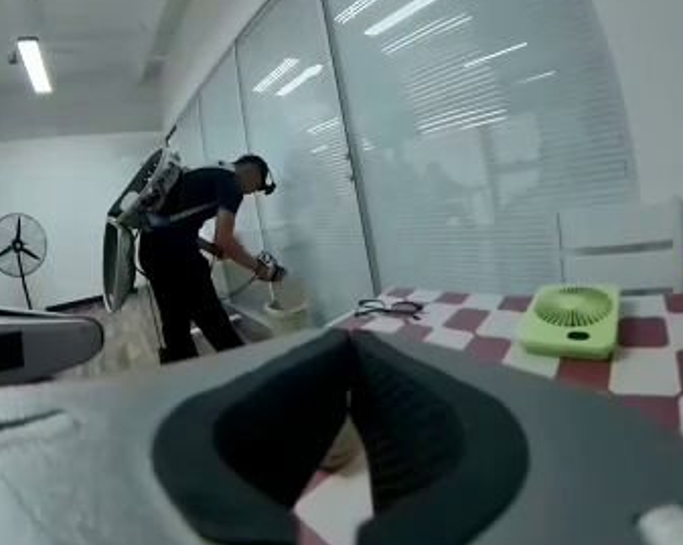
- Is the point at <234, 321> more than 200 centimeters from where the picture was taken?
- Yes.
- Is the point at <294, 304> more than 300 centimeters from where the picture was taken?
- No.
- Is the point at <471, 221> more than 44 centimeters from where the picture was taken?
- Yes.
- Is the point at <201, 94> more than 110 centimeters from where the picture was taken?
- Yes.
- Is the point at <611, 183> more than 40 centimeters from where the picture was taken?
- Yes.
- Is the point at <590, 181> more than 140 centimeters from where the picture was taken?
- No.
